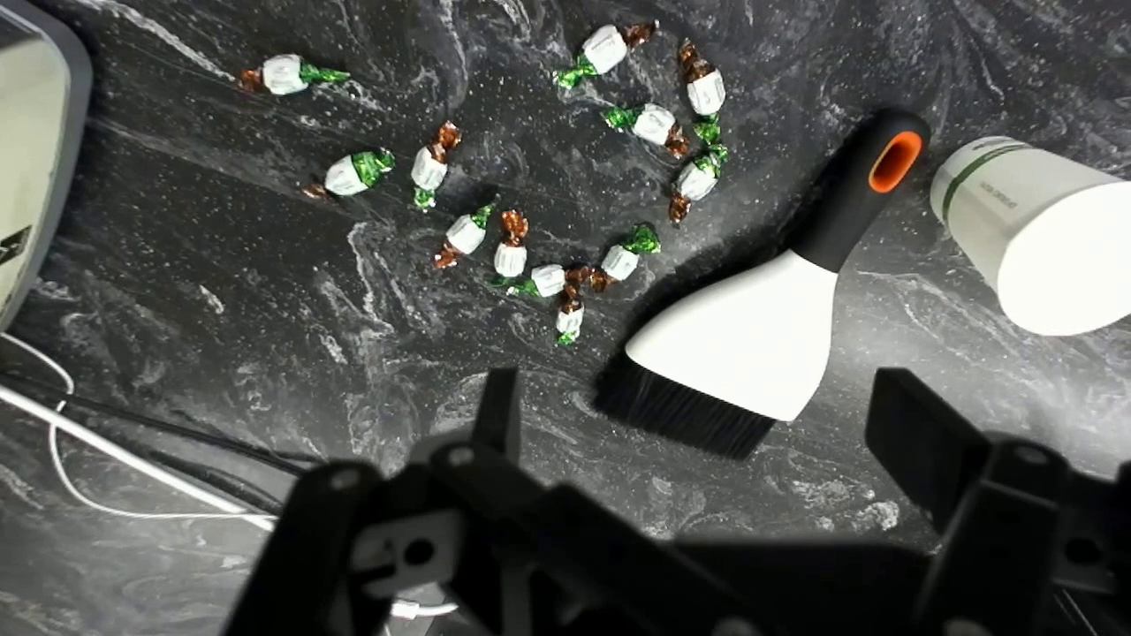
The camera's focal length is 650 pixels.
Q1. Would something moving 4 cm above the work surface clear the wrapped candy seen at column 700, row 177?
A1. yes

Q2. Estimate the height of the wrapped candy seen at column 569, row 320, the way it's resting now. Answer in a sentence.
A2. As it sits, the wrapped candy seen at column 569, row 320 is 1.9 cm tall.

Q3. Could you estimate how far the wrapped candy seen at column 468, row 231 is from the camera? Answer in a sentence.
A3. From the lens, the wrapped candy seen at column 468, row 231 is about 42.2 cm away.

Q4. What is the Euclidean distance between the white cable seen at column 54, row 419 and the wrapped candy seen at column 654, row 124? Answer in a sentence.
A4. Measured point to point, the white cable seen at column 54, row 419 and the wrapped candy seen at column 654, row 124 are 51.8 cm apart.

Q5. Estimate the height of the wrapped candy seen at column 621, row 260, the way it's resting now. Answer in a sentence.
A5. As it sits, the wrapped candy seen at column 621, row 260 is 1.5 cm tall.

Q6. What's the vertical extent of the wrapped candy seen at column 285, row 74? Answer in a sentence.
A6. The wrapped candy seen at column 285, row 74 rises 1.5 cm from the work surface.

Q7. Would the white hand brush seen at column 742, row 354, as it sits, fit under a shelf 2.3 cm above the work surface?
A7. no

